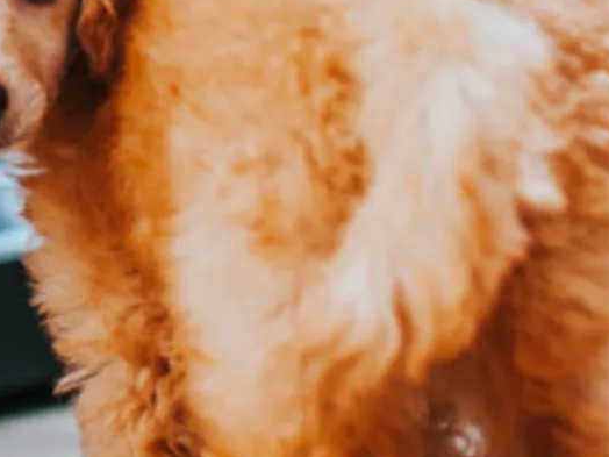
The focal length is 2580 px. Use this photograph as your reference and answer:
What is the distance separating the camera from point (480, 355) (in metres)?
1.11

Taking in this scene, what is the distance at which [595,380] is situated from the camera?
3.64 feet

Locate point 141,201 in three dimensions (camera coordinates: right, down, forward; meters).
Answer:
(-0.07, -0.01, 1.17)

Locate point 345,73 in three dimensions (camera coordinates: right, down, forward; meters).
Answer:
(0.02, -0.06, 1.05)

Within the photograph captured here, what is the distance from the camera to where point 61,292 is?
1349 mm

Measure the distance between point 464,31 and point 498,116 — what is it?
38 millimetres

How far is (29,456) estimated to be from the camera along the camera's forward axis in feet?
7.13

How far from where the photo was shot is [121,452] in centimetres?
134

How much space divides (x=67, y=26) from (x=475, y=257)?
303 mm

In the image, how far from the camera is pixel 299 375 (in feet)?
3.44

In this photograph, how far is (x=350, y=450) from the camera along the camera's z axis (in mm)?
1060

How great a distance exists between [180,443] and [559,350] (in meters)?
0.30

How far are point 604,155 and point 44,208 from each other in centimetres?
36

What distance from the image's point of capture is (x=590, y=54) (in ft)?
3.51

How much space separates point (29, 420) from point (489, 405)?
50.7 inches

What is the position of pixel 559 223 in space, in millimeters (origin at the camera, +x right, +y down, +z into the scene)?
(102, -2, 1065)

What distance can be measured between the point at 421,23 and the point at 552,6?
0.06 m

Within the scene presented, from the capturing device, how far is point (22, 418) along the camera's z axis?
238 centimetres
